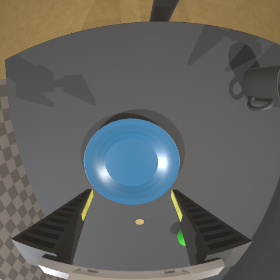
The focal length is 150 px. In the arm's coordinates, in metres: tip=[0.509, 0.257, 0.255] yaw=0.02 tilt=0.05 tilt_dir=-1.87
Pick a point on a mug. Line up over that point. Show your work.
Mug: pixel (267, 87)
Spot straight below the gripper: (133, 138)
Gap right in the picture ≈ 0.249 m
Gap up in the picture ≈ 0.122 m
Picture right, in the arm's axes = (cos(yaw), sin(yaw)) = (cos(0.02), sin(0.02)) = (1.000, 0.020)
Picture up, in the arm's axes = (-sin(yaw), cos(yaw)) = (-0.020, 1.000)
Move = gap right · picture right + gap up · picture up = 0.249 · (1.000, 0.020) + 0.122 · (-0.020, 1.000) = (0.247, 0.127) m
Target = tip + move = (0.509, 0.257) + (0.247, 0.127) = (0.756, 0.384) m
Length of the move = √(0.247² + 0.127²) = 0.278 m
Already lined up (within 0.02 m)? 0.278 ≥ 0.02, so no
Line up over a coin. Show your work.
Coin: pixel (140, 221)
Spot straight below the gripper: (133, 138)
Gap right in the picture ≈ 0.018 m
Gap up in the picture ≈ -0.238 m
Picture right, in the arm's axes = (cos(yaw), sin(yaw)) = (cos(0.02), sin(0.02)) = (1.000, 0.020)
Picture up, in the arm's axes = (-sin(yaw), cos(yaw)) = (-0.020, 1.000)
Move = gap right · picture right + gap up · picture up = 0.018 · (1.000, 0.020) + (-0.238) · (-0.020, 1.000) = (0.023, -0.238) m
Target = tip + move = (0.509, 0.257) + (0.023, -0.238) = (0.532, 0.019) m
Length of the move = √(0.023² + (-0.238)²) = 0.239 m
Already lined up (within 0.02 m)? 0.239 ≥ 0.02, so no
